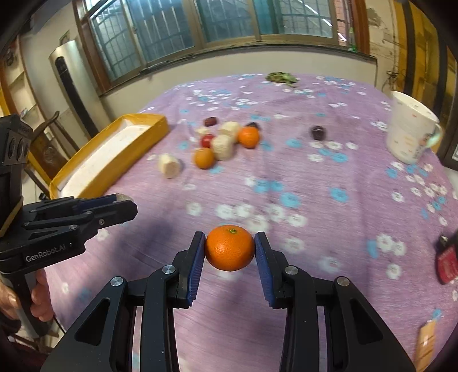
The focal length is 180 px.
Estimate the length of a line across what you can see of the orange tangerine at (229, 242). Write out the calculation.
Actual span: about 3.1 cm
Edges: (228, 271), (231, 224)
Span in the image = sqrt((231 - 228)^2 + (271 - 224)^2) = 47 px
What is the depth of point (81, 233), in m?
0.083
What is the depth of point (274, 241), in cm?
16.6
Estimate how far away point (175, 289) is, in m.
0.070
